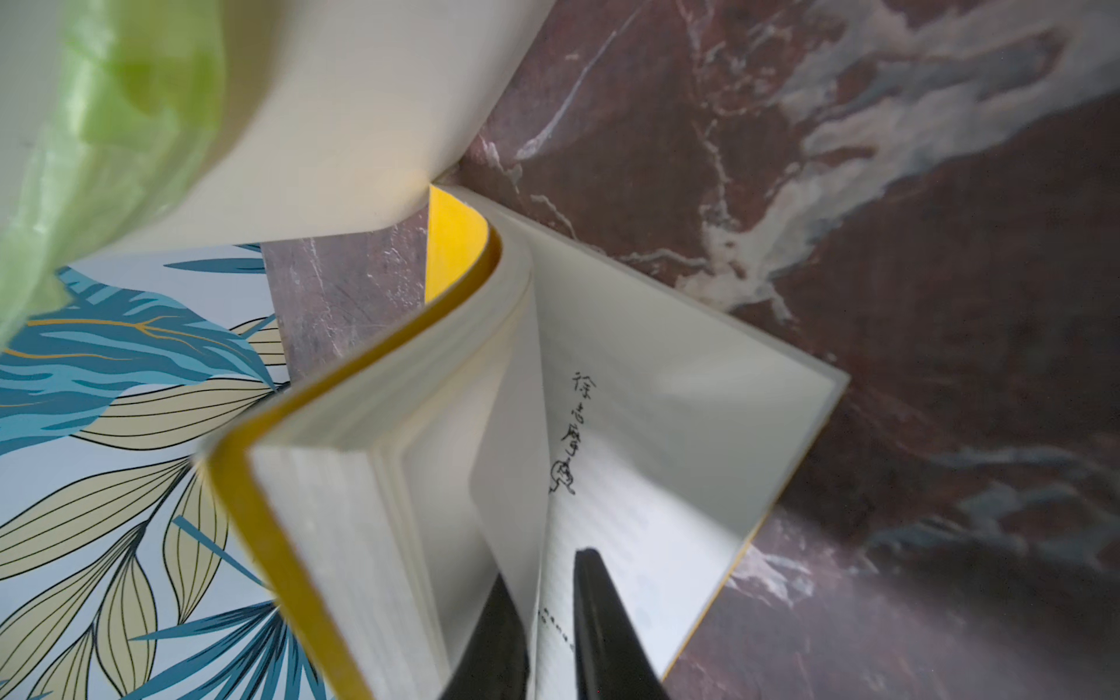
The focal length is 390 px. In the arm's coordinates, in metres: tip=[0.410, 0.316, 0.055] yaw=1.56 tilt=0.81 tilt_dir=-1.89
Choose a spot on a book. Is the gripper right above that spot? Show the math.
Book: at (566, 412)
Spot straight below the gripper: (637, 500)
Error right in the image ≈ -0.028 m
Error up in the image ≈ 0.019 m
Image right, in the arm's axes = (cos(yaw), sin(yaw)) = (cos(1.56), sin(1.56)) = (0.011, 1.000)
Image up, in the arm's axes = (-sin(yaw), cos(yaw)) = (-1.000, 0.011)
Move = error right * image right + error up * image up = -0.028 * (0.011, 1.000) + 0.019 * (-1.000, 0.011) = (-0.019, -0.028) m
New position = tip + move = (0.410, 0.316) + (-0.019, -0.028) = (0.391, 0.288) m
Length of the move = sqrt((-0.019)^2 + (-0.028)^2) = 0.034 m
Lined up (within 0.02 m)? 0.034 >= 0.02, so no
